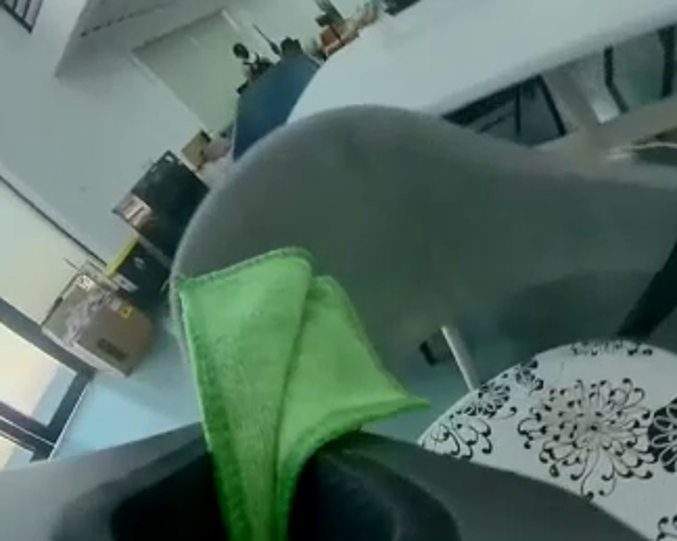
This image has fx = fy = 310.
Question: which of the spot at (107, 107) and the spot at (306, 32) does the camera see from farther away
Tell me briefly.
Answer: Farther: the spot at (306, 32)

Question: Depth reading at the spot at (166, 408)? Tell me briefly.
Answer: About 4.8 feet.

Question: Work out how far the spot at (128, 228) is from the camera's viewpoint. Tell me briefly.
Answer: 8.6 feet from the camera.

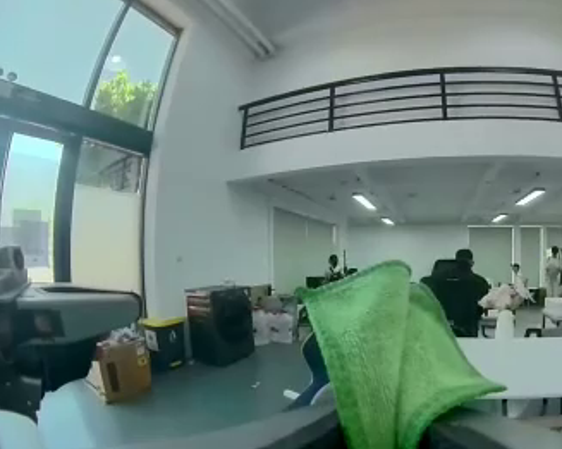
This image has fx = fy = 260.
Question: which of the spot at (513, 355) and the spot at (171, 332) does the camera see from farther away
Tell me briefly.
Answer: Farther: the spot at (171, 332)

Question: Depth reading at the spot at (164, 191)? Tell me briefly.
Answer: About 10.8 feet.

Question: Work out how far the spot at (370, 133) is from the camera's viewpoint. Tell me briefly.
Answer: 9.7 feet from the camera.

